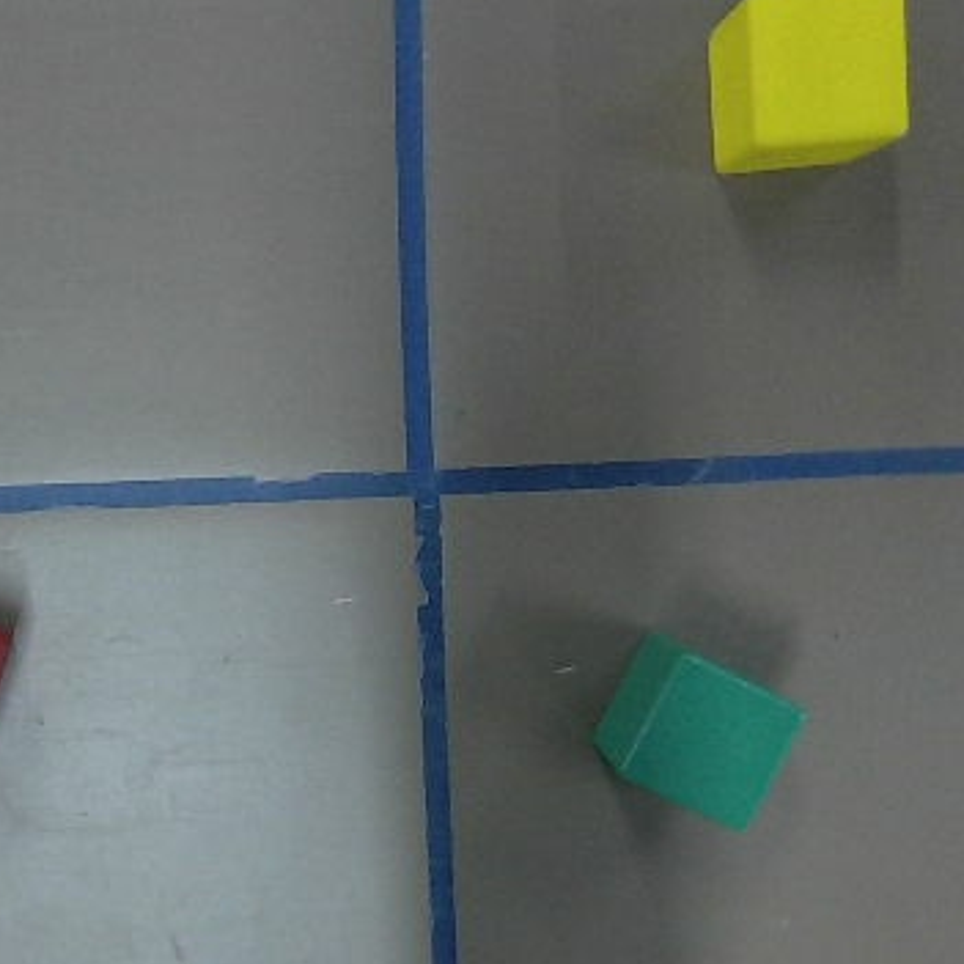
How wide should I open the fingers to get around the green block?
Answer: 2.4 in
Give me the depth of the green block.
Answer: 17.2 in
